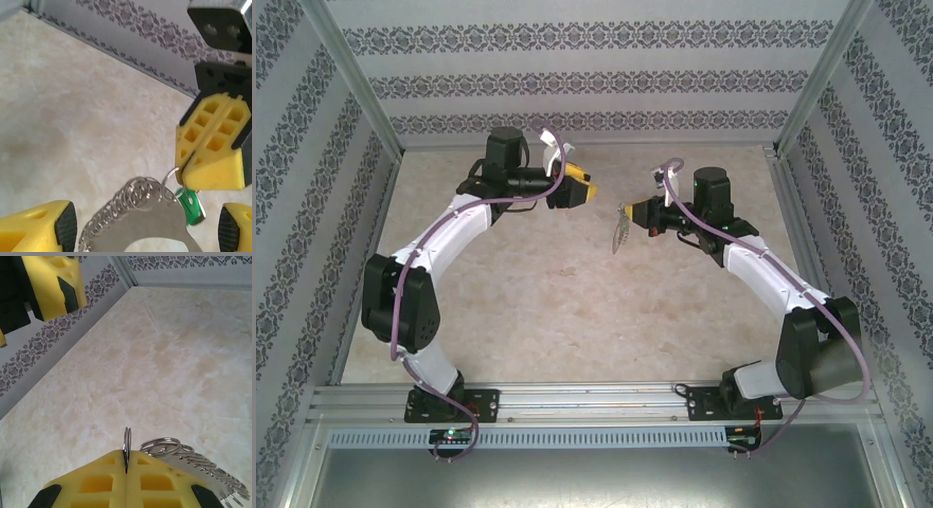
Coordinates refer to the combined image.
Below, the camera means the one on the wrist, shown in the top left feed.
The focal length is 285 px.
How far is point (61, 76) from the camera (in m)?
0.556
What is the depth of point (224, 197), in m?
0.491
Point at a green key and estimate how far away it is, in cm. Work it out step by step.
Location: (191, 208)
Edge pixels: (183, 187), (198, 223)
Apparent size = sqrt((198 - 183)^2 + (223 - 187)^2) = 39 px
Real size ≈ 2.6 cm
Distance from the camera = focal length * real size / apparent size = 285 * 2.6 / 39 = 19.0 cm
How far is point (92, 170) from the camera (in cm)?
43.1
